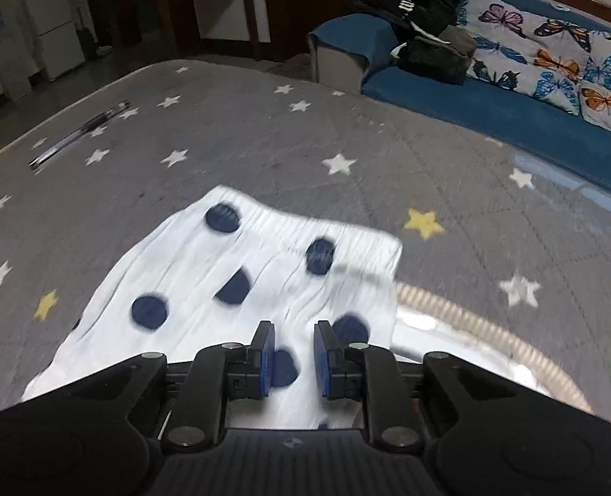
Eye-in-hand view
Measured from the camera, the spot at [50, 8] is 102.1 inches away.
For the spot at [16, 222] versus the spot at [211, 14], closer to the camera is the spot at [16, 222].
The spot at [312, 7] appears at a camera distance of 79.0 inches.
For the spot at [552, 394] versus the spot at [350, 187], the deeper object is the spot at [350, 187].
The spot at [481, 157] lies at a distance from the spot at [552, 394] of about 7.9 inches.
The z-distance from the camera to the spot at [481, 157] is 10.8 inches.
